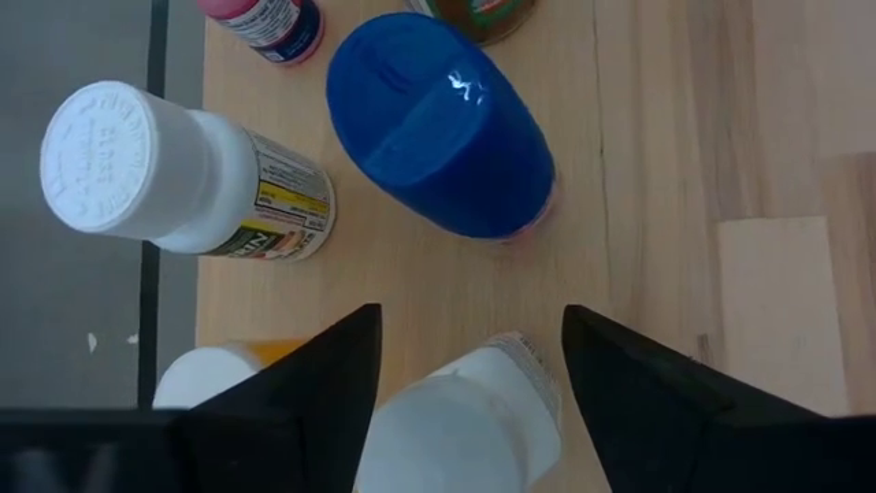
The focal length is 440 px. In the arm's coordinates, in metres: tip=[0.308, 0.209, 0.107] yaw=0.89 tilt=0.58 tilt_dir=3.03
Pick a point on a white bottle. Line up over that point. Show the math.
White bottle: at (472, 419)
Going straight down, the gripper lands at: (528, 320)
Gap right in the picture ≈ -0.001 m
Gap up in the picture ≈ -0.020 m
Picture right, in the arm's axes = (cos(yaw), sin(yaw)) = (cos(0.89), sin(0.89)) = (0.629, 0.777)
Picture up, in the arm's axes = (-sin(yaw), cos(yaw)) = (-0.777, 0.629)
Move = gap right × picture right + gap up × picture up = -0.001 × (0.629, 0.777) + (-0.020) × (-0.777, 0.629) = (0.015, -0.013) m
Goal = tip + move = (0.308, 0.209) + (0.015, -0.013) = (0.323, 0.196) m
Length of the move = √(0.015² + (-0.013)²) = 0.01985 m
Lined up before moving (within 0.02 m)? 0.01985 < 0.02, so yes
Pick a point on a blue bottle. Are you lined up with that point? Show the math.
Blue bottle: at (441, 130)
Going straight down, the gripper lands at: (528, 320)
Gap right in the picture ≈ -0.003 m
Gap up in the picture ≈ 0.043 m
Picture right, in the arm's axes = (cos(yaw), sin(yaw)) = (cos(0.89), sin(0.89)) = (0.629, 0.777)
Picture up, in the arm's axes = (-sin(yaw), cos(yaw)) = (-0.777, 0.629)
Move = gap right × picture right + gap up × picture up = -0.003 × (0.629, 0.777) + 0.043 × (-0.777, 0.629) = (-0.035, 0.025) m
Goal = tip + move = (0.308, 0.209) + (-0.035, 0.025) = (0.273, 0.234) m
Length of the move = √((-0.035)² + 0.025²) = 0.043 m
Lined up (within 0.02 m)? 0.043 ≥ 0.02, so no
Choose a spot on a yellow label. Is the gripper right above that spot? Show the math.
Yellow label: at (290, 201)
Going straight down, the gripper lands at: (528, 320)
Gap right in the picture ≈ -0.084 m
Gap up in the picture ≈ 0.047 m
Picture right, in the arm's axes = (cos(yaw), sin(yaw)) = (cos(0.89), sin(0.89)) = (0.629, 0.777)
Picture up, in the arm's axes = (-sin(yaw), cos(yaw)) = (-0.777, 0.629)
Move = gap right × picture right + gap up × picture up = -0.084 × (0.629, 0.777) + 0.047 × (-0.777, 0.629) = (-0.089, -0.036) m
Goal = tip + move = (0.308, 0.209) + (-0.089, -0.036) = (0.219, 0.173) m
Length of the move = √((-0.089)² + (-0.036)²) = 0.096 m
Lined up (within 0.02 m)? 0.096 ≥ 0.02, so no
